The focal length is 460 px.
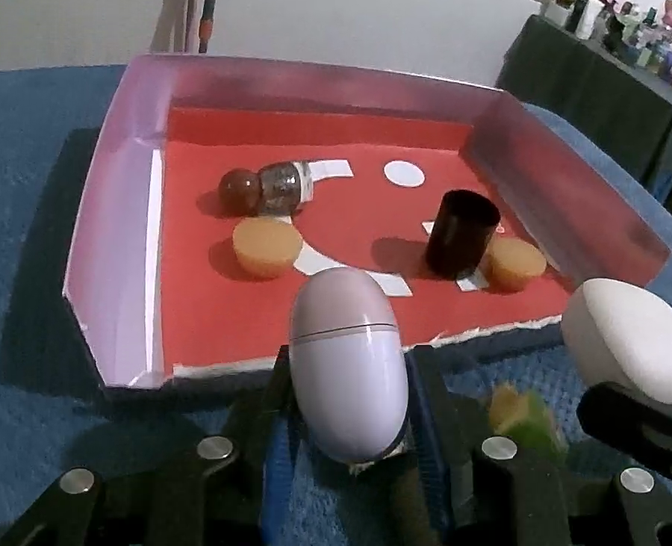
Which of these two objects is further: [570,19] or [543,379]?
[570,19]

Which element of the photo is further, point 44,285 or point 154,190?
point 154,190

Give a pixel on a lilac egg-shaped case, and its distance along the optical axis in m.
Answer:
[347,361], 0.088 m

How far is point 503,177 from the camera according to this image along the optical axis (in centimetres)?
37.3

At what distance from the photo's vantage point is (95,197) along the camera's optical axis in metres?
0.18

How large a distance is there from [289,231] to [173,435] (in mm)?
126

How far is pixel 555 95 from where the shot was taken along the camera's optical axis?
125.1 centimetres

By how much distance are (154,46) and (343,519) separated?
1.26 m

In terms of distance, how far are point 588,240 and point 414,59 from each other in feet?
4.03

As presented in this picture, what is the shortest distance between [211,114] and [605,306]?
0.28m

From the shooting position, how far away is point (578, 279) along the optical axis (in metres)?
0.30

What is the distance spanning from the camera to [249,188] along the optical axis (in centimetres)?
26.9

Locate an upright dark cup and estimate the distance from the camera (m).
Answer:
(461,243), 0.259 m

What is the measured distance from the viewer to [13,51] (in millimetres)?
924

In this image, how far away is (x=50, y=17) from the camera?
0.91 metres

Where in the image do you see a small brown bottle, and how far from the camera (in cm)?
(268, 189), 27.3 cm

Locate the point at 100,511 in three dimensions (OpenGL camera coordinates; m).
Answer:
(-0.041, -0.042, -0.065)

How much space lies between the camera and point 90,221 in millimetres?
168

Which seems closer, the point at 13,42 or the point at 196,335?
the point at 196,335

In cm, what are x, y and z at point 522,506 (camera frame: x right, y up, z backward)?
(2.9, -3.8, -6.3)
